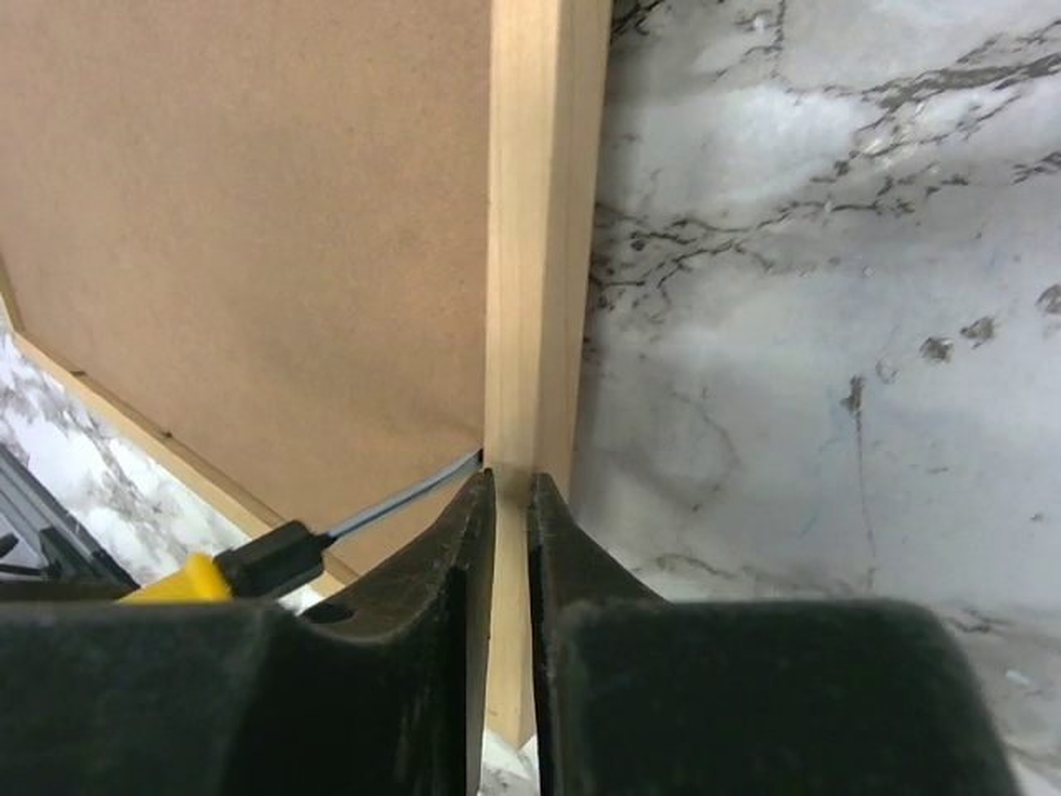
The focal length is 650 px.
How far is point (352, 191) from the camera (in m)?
0.174
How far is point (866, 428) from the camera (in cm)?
12.6
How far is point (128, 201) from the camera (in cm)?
26.9
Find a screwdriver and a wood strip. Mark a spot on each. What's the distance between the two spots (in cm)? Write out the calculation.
Screwdriver: at (277, 563), depth ~ 12.6 cm
Wood strip: at (551, 42), depth ~ 11.5 cm
Difference across the image ~ 10.9 cm
Depth difference = 12.6 - 11.5 = 1.1 cm
Total distance = sqrt(difference across the image**2 + depth difference**2) = sqrt(10.9**2 + 1.1**2) = 11.0 cm
